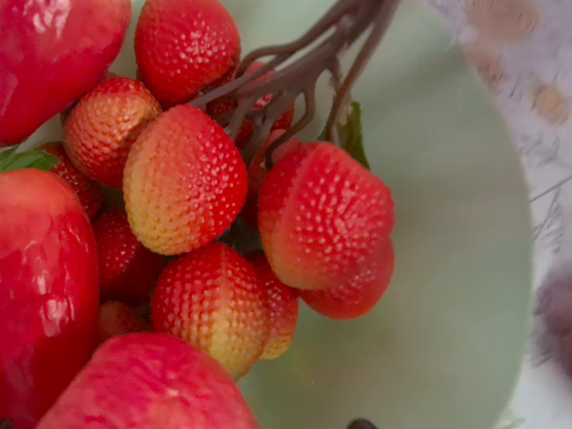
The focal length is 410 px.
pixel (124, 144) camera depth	12.1 centimeters
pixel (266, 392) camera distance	15.8 centimeters
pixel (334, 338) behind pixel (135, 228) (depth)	5.2 centimeters
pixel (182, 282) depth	11.2 centimeters
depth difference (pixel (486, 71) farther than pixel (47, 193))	13.0 centimeters
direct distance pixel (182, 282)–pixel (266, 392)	6.6 centimeters
